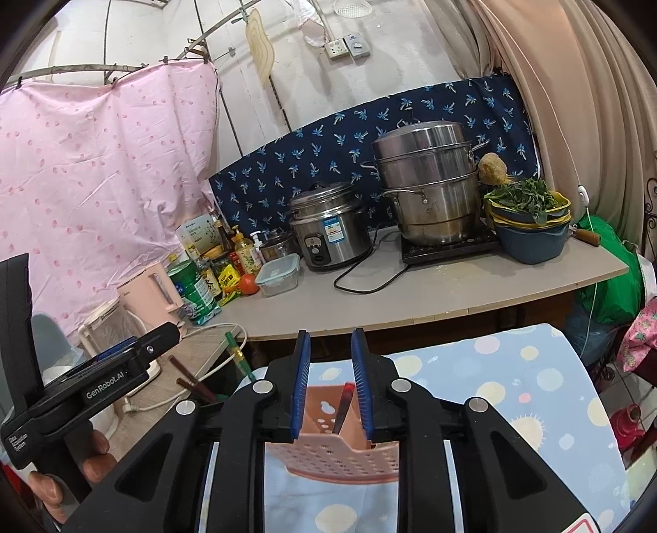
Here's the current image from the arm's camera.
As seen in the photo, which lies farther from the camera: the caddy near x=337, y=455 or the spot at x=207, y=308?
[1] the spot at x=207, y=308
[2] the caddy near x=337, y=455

[1]

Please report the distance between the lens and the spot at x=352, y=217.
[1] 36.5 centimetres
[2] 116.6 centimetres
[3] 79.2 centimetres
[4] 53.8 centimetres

[3]

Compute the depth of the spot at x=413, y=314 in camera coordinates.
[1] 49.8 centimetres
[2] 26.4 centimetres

[1]

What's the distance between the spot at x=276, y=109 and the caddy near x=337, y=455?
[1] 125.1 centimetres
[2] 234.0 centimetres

[1]

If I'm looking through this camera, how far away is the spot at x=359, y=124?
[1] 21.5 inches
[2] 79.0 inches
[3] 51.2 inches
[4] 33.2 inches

[4]

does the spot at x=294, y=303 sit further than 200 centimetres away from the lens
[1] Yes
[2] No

[2]

